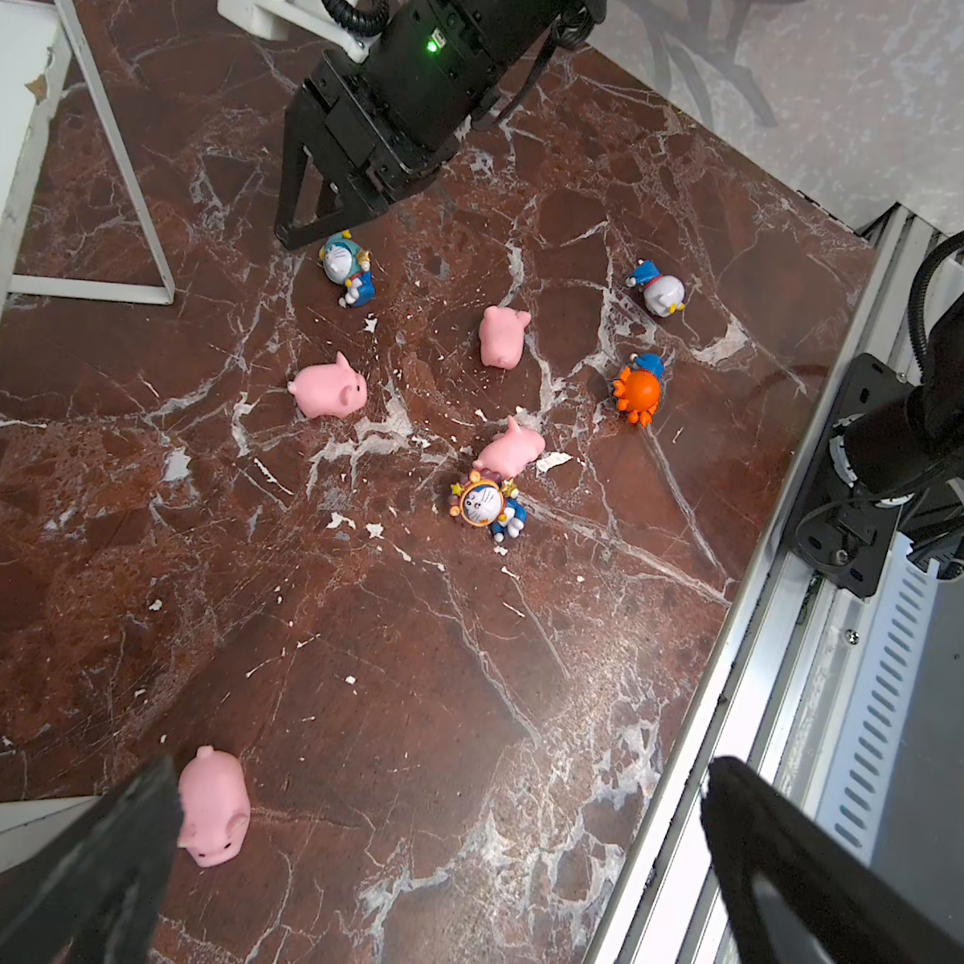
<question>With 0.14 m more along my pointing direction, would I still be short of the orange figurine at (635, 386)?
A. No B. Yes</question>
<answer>B</answer>
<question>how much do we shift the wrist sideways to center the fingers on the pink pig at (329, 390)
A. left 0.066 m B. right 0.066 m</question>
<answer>A</answer>
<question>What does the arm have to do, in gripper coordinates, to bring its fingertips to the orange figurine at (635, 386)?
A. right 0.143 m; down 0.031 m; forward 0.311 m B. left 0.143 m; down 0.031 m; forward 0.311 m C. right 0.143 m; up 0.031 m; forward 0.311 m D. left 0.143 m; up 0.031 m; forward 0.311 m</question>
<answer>A</answer>
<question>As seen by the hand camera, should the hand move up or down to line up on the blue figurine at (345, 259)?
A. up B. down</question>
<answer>A</answer>
